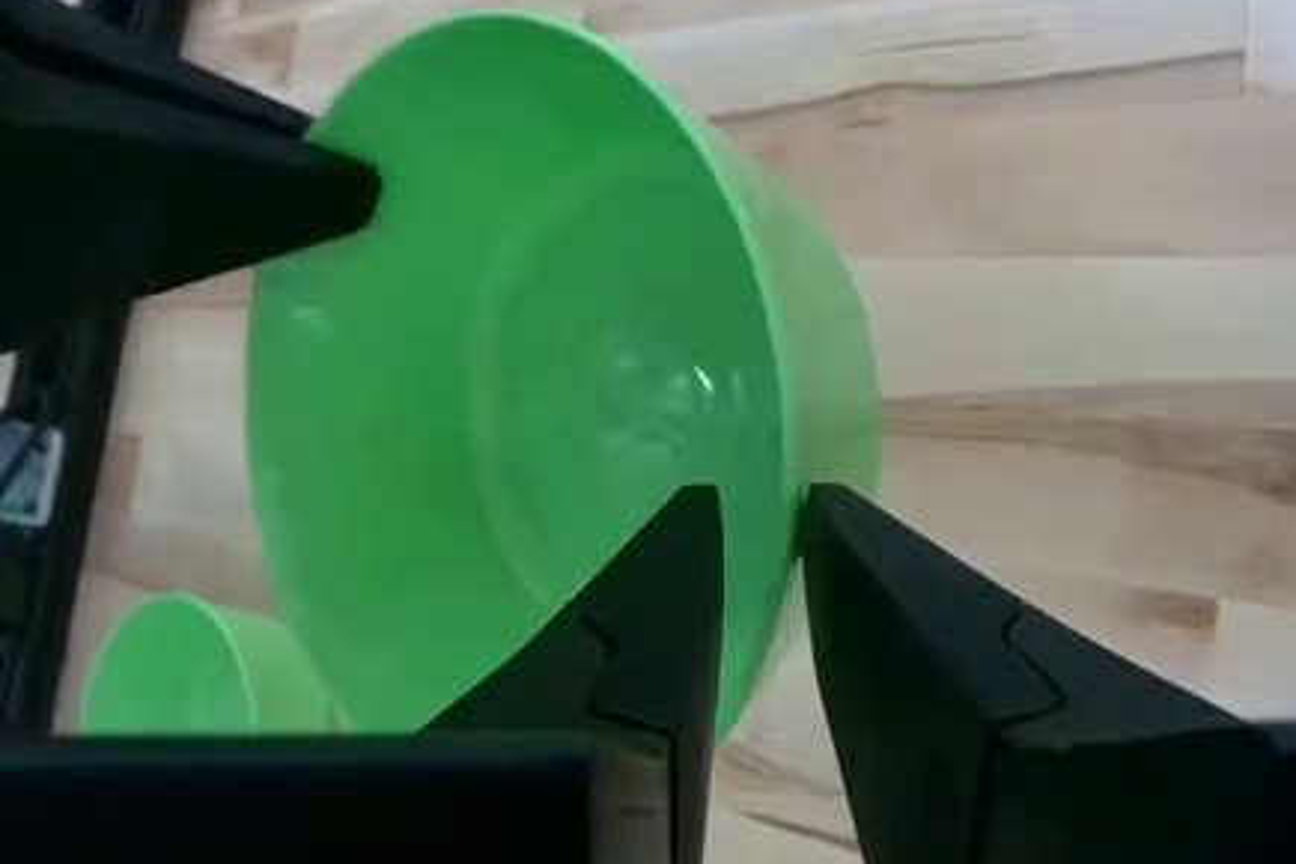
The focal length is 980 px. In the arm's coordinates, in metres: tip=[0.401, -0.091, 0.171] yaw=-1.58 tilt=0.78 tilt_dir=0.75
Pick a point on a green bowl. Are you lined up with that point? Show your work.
Green bowl: at (576, 344)
Going straight down, the gripper lands at: (1113, 542)
Gap right in the picture ≈ -0.066 m
Gap up in the picture ≈ 0.036 m
Picture right, in the arm's axes = (cos(yaw), sin(yaw)) = (cos(-1.58), sin(-1.58)) = (-0.009, -1.000)
Picture up, in the arm's axes = (-sin(yaw), cos(yaw)) = (1.000, -0.009)
Move = gap right · picture right + gap up · picture up = -0.066 · (-0.009, -1.000) + 0.036 · (1.000, -0.009) = (0.037, 0.066) m
Target = tip + move = (0.401, -0.091) + (0.037, 0.066) = (0.438, -0.025) m
Length of the move = √(0.037² + 0.066²) = 0.076 m
Lined up (within 0.02 m)? 0.076 ≥ 0.02, so no
